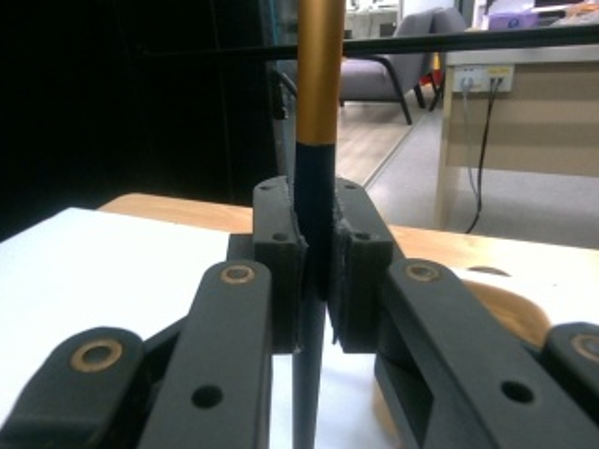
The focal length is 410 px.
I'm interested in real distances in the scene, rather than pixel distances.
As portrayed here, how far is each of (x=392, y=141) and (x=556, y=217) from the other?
1.323m

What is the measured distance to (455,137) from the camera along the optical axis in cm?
145.2

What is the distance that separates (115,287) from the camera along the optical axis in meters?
0.391

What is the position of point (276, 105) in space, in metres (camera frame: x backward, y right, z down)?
(-1.523, -0.089, -0.446)

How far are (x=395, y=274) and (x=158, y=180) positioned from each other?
1561mm

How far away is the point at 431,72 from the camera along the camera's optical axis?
12.733 feet

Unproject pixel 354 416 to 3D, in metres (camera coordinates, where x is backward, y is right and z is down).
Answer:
(-0.251, 0.034, 0.118)

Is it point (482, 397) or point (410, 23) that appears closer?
point (482, 397)

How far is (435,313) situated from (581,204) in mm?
2210

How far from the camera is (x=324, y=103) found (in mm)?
87

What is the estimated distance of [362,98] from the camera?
331.6 cm

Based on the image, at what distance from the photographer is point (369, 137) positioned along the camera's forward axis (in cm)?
306.6

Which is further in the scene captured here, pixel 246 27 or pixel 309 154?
pixel 246 27

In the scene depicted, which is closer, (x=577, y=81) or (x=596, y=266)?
(x=596, y=266)

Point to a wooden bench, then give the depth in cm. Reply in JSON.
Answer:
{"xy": [555, 120], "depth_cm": 131.4}

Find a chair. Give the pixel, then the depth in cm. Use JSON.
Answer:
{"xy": [377, 79], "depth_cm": 320.3}

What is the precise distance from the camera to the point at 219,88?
1332mm

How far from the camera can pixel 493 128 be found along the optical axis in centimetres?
139.4

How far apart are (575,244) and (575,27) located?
1.011 meters
